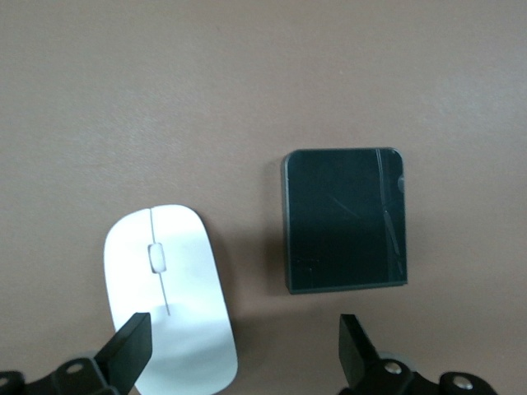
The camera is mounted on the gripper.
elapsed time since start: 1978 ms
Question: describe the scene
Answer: A white computer mouse and a dark, glossy rectangular object lie on a plain brownish surface. Two black gripper fingers reach in from the bottom edge of the frame.

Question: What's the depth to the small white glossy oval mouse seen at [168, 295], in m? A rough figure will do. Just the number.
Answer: 0.17

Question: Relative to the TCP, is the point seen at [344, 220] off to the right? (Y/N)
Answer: Y

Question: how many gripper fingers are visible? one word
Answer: Two

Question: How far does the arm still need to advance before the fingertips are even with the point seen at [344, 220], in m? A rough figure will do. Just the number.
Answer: 0.03

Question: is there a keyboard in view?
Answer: No, no keyboard.

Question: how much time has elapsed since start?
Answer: 1978 ms have elapsed since start.

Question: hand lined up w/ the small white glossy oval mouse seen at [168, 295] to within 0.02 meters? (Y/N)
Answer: N

